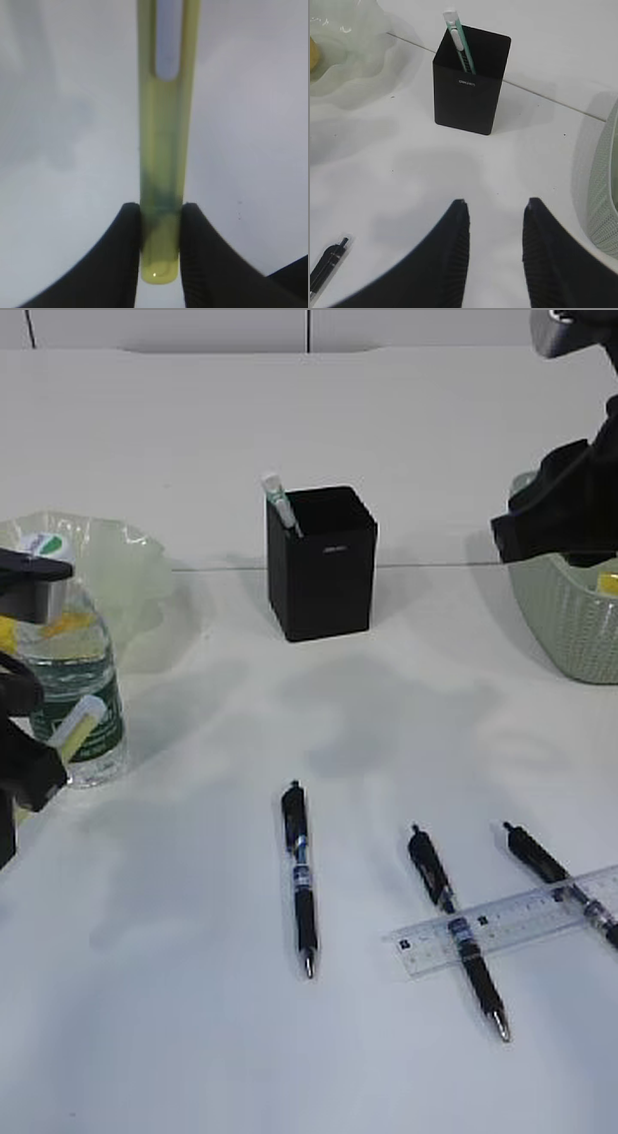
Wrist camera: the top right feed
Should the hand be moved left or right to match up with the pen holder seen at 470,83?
Looks like left.
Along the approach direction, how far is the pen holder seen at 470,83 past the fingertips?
I'd say 0.232 meters.
